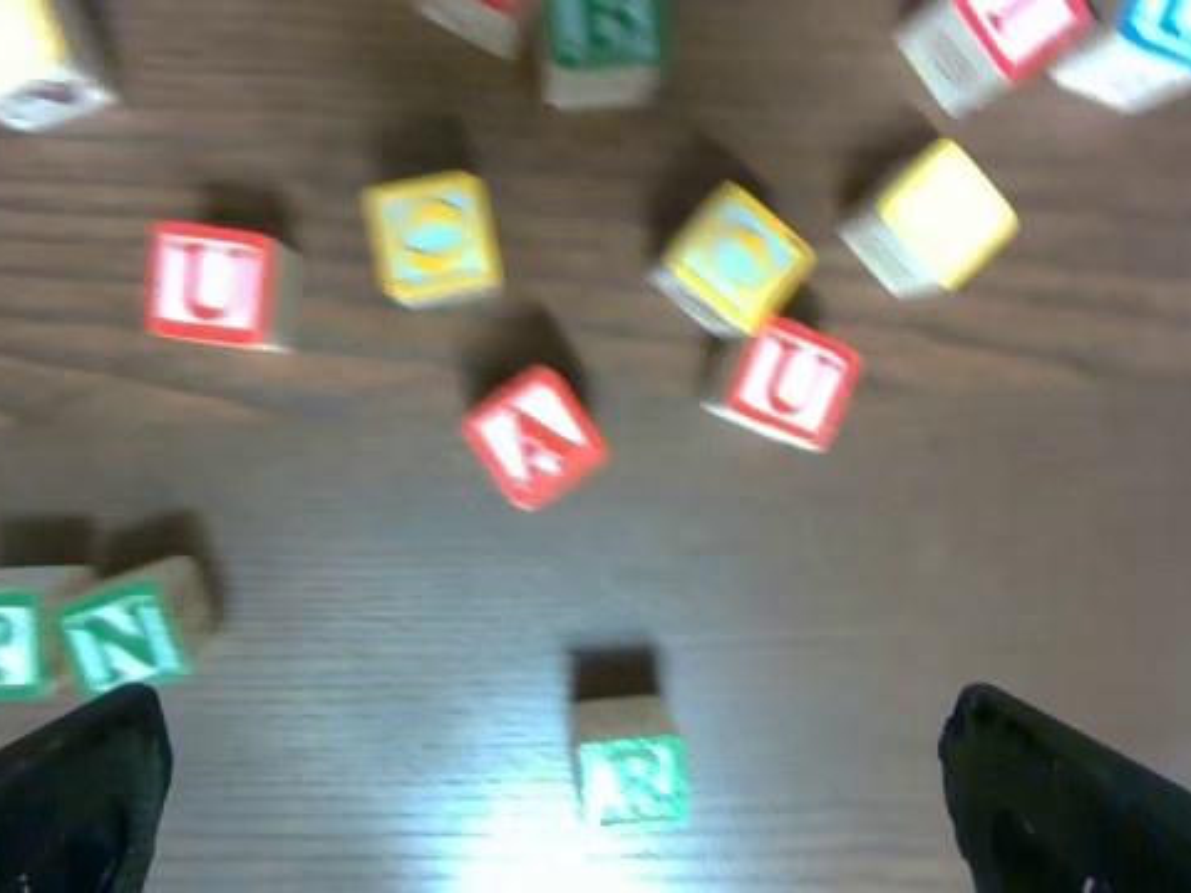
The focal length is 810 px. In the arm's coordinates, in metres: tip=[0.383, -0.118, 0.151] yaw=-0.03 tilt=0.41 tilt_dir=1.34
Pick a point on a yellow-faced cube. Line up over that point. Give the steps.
Yellow-faced cube: pixel (735, 264)
Where the gripper would land: (498, 527)
Offset right in the image ≈ 0.064 m
Offset up in the image ≈ 0.078 m
Image right, in the arm's axes = (cos(yaw), sin(yaw)) = (cos(-0.03), sin(-0.03)) = (1.000, -0.030)
Image up, in the arm's axes = (-sin(yaw), cos(yaw)) = (0.030, 1.000)
Move = offset right * image right + offset up * image up = 0.064 * (1.000, -0.030) + 0.078 * (0.030, 1.000) = (0.066, 0.076) m
Target = tip + move = (0.383, -0.118) + (0.066, 0.076) = (0.449, -0.042) m
Length of the move = sqrt(0.066^2 + 0.076^2) = 0.101 m
Already lined up (within 0.02 m)? 0.101 >= 0.02, so no
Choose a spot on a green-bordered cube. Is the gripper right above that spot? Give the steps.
Green-bordered cube: pixel (604, 60)
Where the gripper would land: (498, 527)
Offset right in the image ≈ 0.026 m
Offset up in the image ≈ 0.131 m
Image right, in the arm's axes = (cos(yaw), sin(yaw)) = (cos(-0.03), sin(-0.03)) = (1.000, -0.030)
Image up, in the arm's axes = (-sin(yaw), cos(yaw)) = (0.030, 1.000)
Move = offset right * image right + offset up * image up = 0.026 * (1.000, -0.030) + 0.131 * (0.030, 1.000) = (0.030, 0.130) m
Target = tip + move = (0.383, -0.118) + (0.030, 0.130) = (0.413, 0.012) m
Length of the move = sqrt(0.030^2 + 0.130^2) = 0.133 m
Lined up (within 0.02 m)? 0.133 >= 0.02, so no
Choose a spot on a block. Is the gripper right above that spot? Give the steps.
Block: pixel (934, 222)
Where the gripper would land: (498, 527)
Offset right in the image ≈ 0.119 m
Offset up in the image ≈ 0.091 m
Image right, in the arm's axes = (cos(yaw), sin(yaw)) = (cos(-0.03), sin(-0.03)) = (1.000, -0.030)
Image up, in the arm's axes = (-sin(yaw), cos(yaw)) = (0.030, 1.000)
Move = offset right * image right + offset up * image up = 0.119 * (1.000, -0.030) + 0.091 * (0.030, 1.000) = (0.122, 0.087) m
Target = tip + move = (0.383, -0.118) + (0.122, 0.087) = (0.505, -0.031) m
Length of the move = sqrt(0.122^2 + 0.087^2) = 0.150 m
Lined up (within 0.02 m)? 0.150 >= 0.02, so no
